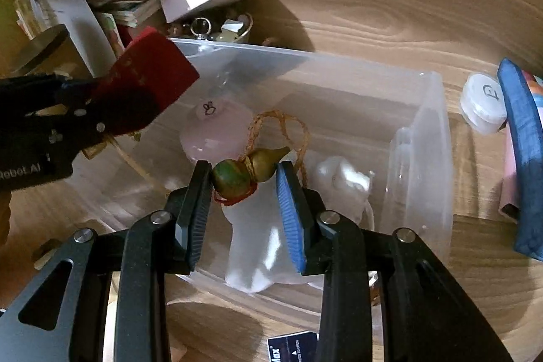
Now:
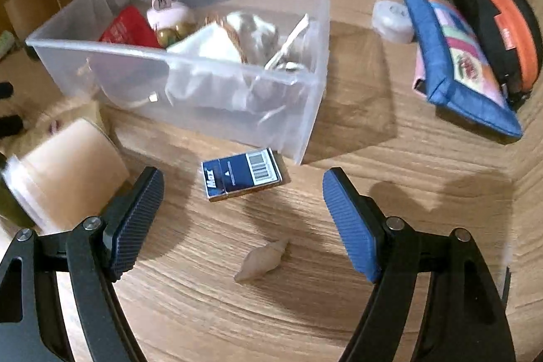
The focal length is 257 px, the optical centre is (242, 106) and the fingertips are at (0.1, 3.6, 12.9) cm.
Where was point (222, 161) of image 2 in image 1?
[289, 339]
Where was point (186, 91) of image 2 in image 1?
[253, 284]
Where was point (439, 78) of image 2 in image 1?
[534, 233]
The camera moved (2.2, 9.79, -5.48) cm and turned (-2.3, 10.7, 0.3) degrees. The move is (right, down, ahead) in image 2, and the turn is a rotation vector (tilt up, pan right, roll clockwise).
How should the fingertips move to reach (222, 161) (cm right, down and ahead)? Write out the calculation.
Match in image 1: (289, 339)
Lens distortion: too large to triangulate
Depth by eye ≈ 16.7 cm
Right of the camera = (x - centre x) × depth / focal length = (222 - 242) × 16.7 / 257 = -1.3 cm
Down from the camera = (y - centre y) × depth / focal length = (161 - 106) × 16.7 / 257 = 3.6 cm
From the fingertips = (right, down, depth) - fingertips = (-1.3, 3.6, 16.7) - (0.1, 3.6, 12.9) = (-1.4, 0.0, 3.8) cm
If I closed now, would that point be between the fingertips? no
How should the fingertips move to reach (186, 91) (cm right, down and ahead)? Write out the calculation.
Match in image 1: (253, 284)
Lens distortion: too large to triangulate
Depth by eye ≈ 15.5 cm
Right of the camera = (x - centre x) × depth / focal length = (186 - 242) × 15.5 / 257 = -3.4 cm
Down from the camera = (y - centre y) × depth / focal length = (91 - 106) × 15.5 / 257 = -0.9 cm
From the fingertips = (right, down, depth) - fingertips = (-3.4, -0.9, 15.5) - (0.1, 3.6, 12.9) = (-3.5, -4.5, 2.6) cm
If I closed now, would that point be between the fingertips? no
